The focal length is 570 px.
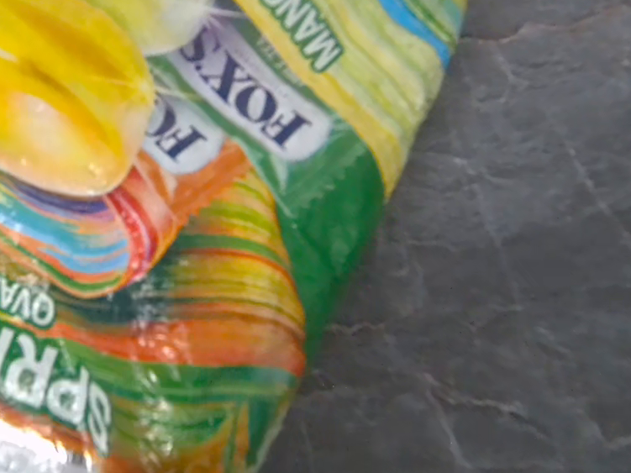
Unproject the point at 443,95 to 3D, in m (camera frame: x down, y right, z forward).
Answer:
(-0.026, 0.023, 0.119)

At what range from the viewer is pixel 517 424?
0.357 feet

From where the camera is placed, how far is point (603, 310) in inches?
4.37

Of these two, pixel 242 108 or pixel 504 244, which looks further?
pixel 504 244

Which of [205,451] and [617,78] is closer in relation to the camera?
[205,451]

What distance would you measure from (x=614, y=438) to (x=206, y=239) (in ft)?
0.233

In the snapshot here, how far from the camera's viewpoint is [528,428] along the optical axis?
109 millimetres

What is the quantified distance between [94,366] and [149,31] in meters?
0.051

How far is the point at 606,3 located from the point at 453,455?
8.0 centimetres

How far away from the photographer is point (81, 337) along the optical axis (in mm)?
84

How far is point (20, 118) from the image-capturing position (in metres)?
0.084

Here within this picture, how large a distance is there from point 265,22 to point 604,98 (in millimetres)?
62

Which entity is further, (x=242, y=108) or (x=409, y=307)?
(x=409, y=307)

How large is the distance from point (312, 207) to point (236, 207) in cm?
1.2

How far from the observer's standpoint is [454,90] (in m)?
0.119

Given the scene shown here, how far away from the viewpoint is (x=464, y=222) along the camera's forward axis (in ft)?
0.376

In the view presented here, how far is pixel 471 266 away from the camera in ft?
0.372

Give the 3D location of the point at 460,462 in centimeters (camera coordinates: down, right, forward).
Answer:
(3.5, 2.2, 10.8)

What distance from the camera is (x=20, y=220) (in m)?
0.085

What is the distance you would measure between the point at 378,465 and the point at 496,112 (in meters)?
0.063

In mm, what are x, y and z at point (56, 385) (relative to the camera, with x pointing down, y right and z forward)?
(22, -40, 84)
